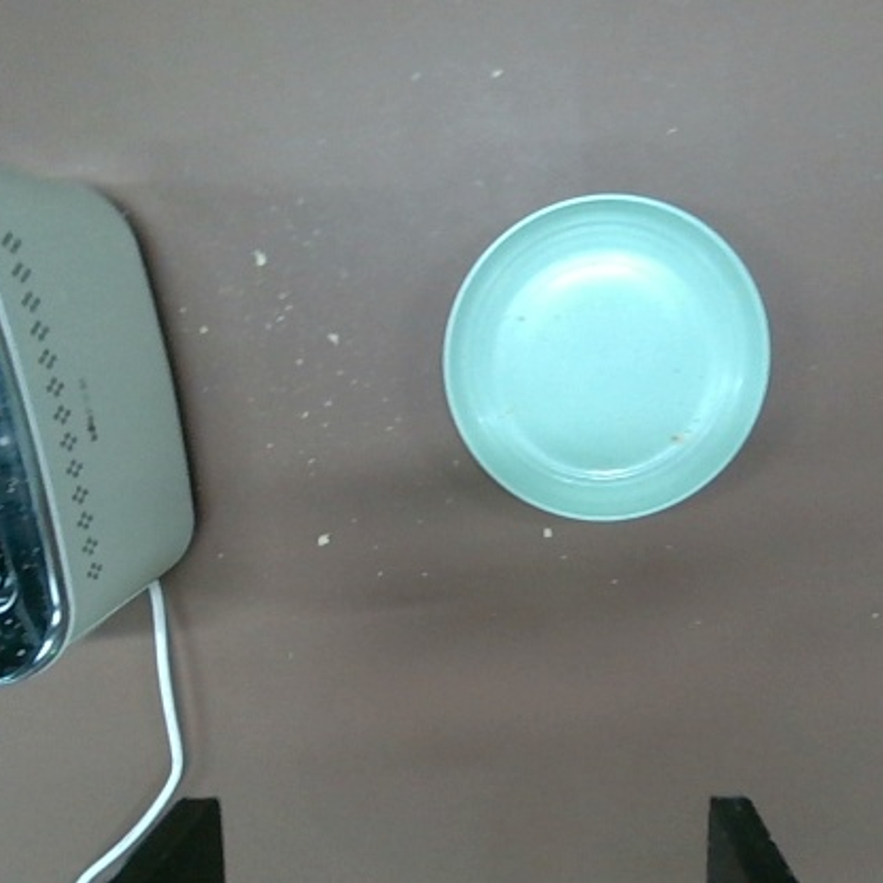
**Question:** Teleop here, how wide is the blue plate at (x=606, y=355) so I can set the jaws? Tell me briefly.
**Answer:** Probably around 0.199 m.

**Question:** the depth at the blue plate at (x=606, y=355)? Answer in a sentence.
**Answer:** Its depth is about 0.522 m.

